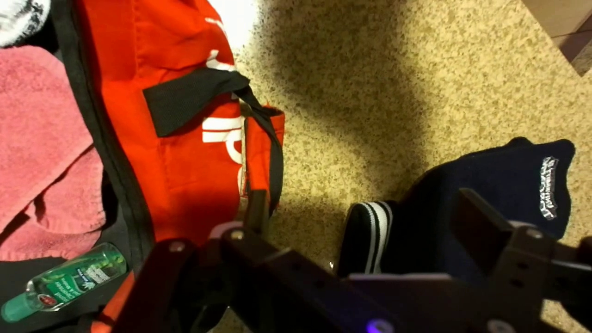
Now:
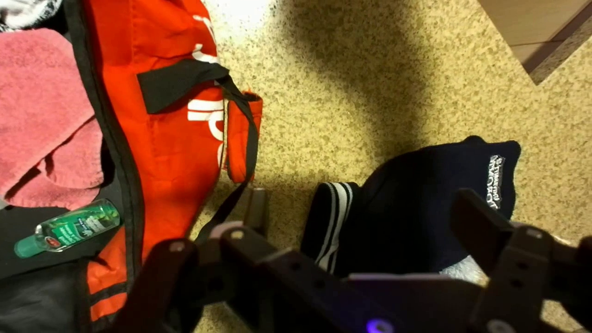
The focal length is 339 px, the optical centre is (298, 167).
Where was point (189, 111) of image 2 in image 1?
[204, 131]
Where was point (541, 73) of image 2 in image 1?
[583, 63]
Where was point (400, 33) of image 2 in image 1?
[431, 29]
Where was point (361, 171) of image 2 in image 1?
[398, 186]
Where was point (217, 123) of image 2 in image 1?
[235, 143]
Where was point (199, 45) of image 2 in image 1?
[214, 51]
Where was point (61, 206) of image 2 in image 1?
[56, 255]
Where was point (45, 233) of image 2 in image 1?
[37, 290]
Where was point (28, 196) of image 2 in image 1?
[15, 248]
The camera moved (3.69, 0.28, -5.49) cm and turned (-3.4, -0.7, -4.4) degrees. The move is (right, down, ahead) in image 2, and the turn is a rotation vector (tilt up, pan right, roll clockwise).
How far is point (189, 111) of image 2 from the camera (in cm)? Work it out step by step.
Same point in image 1: (204, 131)
Lens distortion: small
With the camera's turn undone = (204, 131) rotated by (3.4, 0.7, 4.4) degrees = (211, 104)
Shift in x = 211 - 189 = 22 px
Pixels from centre = 211 - 298 = -87 px
Depth = (focal length × move right - pixels from centre × move ahead) / shift = (339 × 3.69 - (-87) × (-5.49)) / 22 = (1250.91 - 477.63) / 22 = 773.28 / 22 = 35.1 cm
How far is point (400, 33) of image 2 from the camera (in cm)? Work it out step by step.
Same point in image 1: (431, 29)
Lens distortion: small
With the camera's turn undone = (431, 29) rotated by (3.4, 0.7, 4.4) degrees = (451, 15)
Shift in x = 451 - 400 = 51 px
Pixels from centre = 451 - 298 = 153 px
Depth = (focal length × move right - pixels from centre × move ahead) / shift = (339 × 3.69 - 153 × (-5.49)) / 51 = (1250.91 - (-839.97)) / 51 = 2090.88 / 51 = 41.0 cm
